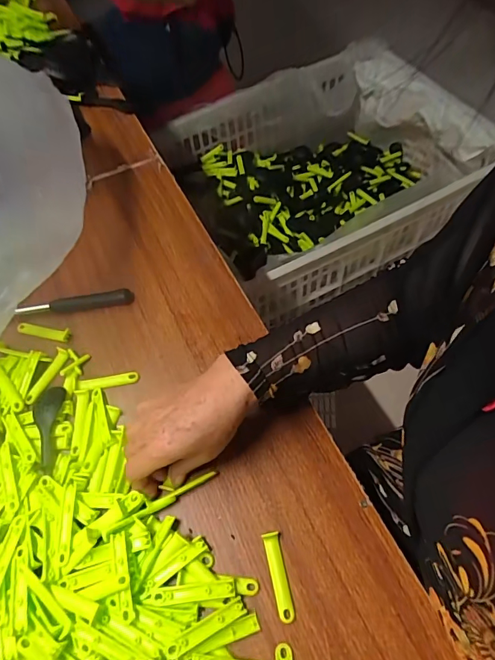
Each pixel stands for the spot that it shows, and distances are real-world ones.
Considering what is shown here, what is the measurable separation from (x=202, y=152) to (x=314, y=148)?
1.186 ft

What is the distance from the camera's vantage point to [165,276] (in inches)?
23.23

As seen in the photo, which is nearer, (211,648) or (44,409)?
(211,648)

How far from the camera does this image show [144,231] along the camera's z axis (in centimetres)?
62.0

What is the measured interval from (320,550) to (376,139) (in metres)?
1.264

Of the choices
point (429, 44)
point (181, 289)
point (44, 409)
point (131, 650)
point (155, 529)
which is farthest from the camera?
point (429, 44)

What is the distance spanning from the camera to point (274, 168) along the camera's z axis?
1.249 metres

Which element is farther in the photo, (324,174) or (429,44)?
(429,44)

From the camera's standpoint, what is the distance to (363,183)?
1.274 meters

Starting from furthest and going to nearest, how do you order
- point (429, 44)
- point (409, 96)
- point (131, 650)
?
point (429, 44), point (409, 96), point (131, 650)

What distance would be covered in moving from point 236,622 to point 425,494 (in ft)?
0.681

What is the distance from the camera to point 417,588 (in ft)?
1.259

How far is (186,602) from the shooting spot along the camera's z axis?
378 mm

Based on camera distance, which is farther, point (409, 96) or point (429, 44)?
point (429, 44)

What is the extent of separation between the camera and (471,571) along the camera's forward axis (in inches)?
9.52

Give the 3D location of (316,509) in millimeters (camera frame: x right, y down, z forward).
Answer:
(69, 181, 425)

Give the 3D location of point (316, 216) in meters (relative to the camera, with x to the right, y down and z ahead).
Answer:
(0.189, -0.310, 1.203)

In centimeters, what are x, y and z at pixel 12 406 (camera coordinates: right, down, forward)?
(-27.5, 9.0, 50.0)

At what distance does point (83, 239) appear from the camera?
1.935 feet

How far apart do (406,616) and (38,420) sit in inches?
16.82

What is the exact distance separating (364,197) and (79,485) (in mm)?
1091

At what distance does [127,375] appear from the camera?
51.8 cm

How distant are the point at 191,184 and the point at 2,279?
0.853 meters
